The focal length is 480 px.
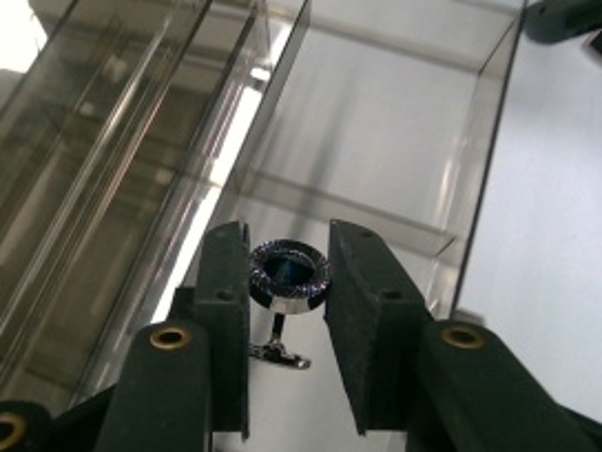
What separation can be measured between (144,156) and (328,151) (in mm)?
91

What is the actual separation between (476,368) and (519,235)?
0.572ft

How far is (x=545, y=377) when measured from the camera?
0.20 m

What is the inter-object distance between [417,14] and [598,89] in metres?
0.10

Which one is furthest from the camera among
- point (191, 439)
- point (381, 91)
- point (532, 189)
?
point (381, 91)

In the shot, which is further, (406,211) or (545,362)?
(406,211)

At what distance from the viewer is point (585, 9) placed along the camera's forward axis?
209 millimetres

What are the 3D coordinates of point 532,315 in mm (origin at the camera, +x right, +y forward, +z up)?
(94, 210, -37)

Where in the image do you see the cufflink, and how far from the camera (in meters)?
(286, 278), 0.106 meters

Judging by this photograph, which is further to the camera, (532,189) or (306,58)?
(306,58)

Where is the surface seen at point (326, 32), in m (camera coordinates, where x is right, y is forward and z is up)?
(0.013, 0.268, 0.106)

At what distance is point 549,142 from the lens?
24.3 cm

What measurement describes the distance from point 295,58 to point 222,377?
0.712 ft

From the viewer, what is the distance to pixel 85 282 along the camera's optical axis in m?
0.21

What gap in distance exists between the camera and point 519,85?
0.26 meters

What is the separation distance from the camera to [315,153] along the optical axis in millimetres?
239

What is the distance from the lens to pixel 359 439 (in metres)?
0.19

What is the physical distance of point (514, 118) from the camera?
0.812ft
